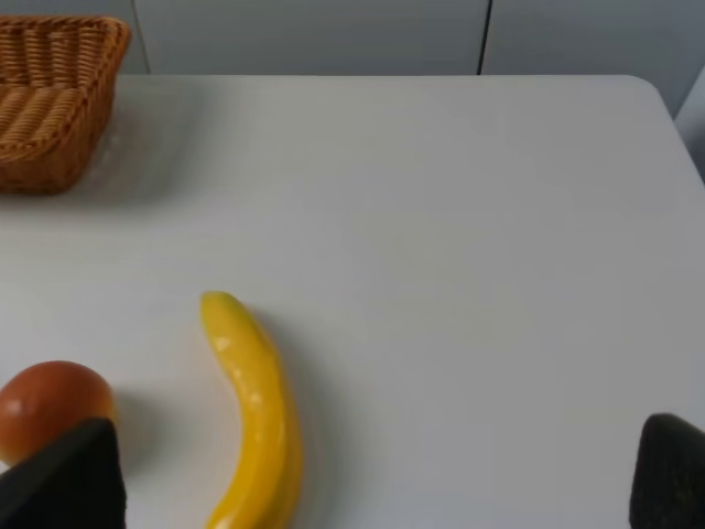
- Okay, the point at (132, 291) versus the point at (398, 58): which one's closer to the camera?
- the point at (132, 291)
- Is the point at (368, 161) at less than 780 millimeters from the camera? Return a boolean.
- true
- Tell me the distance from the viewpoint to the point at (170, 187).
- 550 millimeters
